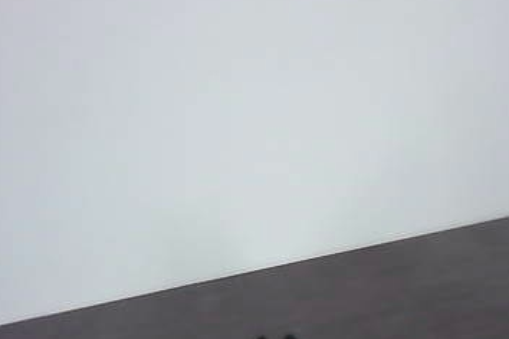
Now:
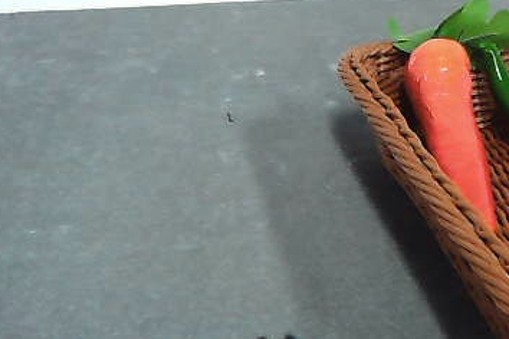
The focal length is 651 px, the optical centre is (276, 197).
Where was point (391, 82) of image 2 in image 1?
out of view
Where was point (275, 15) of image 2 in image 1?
[243, 296]
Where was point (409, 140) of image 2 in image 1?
out of view
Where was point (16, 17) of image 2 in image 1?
[10, 329]
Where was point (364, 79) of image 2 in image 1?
out of view
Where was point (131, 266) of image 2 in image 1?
out of view
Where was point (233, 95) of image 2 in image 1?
out of view
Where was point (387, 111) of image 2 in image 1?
out of view
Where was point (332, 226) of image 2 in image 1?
out of view
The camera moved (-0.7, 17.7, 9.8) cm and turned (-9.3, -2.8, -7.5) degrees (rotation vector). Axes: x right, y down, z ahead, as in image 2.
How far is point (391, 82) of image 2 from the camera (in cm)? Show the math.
Same point in image 1: out of view, so can't triangulate
Depth: about 41.6 cm
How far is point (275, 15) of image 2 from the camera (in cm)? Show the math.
Same point in image 1: (243, 296)
Lens distortion: small
With the camera's turn undone = (243, 296) rotated by (9.3, 2.8, 7.5) degrees = (269, 187)
Disparity in y = 187 - 15 = 172 px
Pixels from centre = 187 - 197 = -10 px
Depth = (focal length * move down - pixels from centre * move ahead) / disparity = (651 * 17.7 - (-10) * 9.8) / 172 = (11522.7 - (-98)) / 172 = 11620.7 / 172 = 67.6 cm
